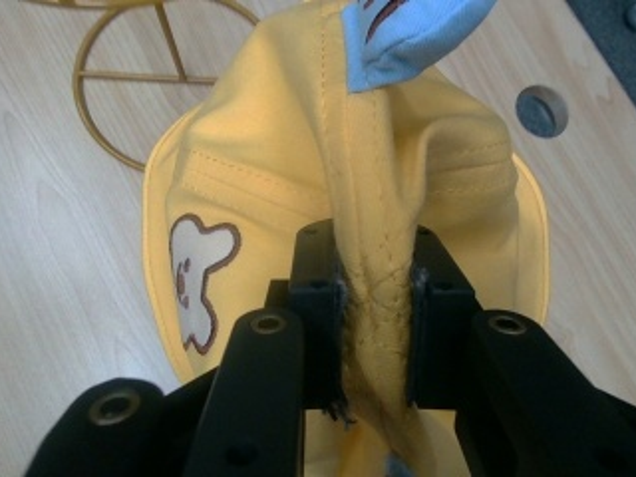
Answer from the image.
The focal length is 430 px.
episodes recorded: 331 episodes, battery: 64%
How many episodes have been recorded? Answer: 331 episodes have been recorded.
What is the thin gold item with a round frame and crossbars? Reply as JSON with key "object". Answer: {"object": "gold wire stand or rack"}
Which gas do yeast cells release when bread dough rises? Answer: Carbon dioxide
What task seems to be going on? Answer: Grasping or handling a fabric item
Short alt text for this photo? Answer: Robot gripper pinching yellow fabric
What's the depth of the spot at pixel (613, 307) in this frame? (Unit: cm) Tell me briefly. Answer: About 35.2 centimetres from the camera.
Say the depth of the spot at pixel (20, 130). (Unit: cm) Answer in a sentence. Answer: It's 31.6 centimetres away.
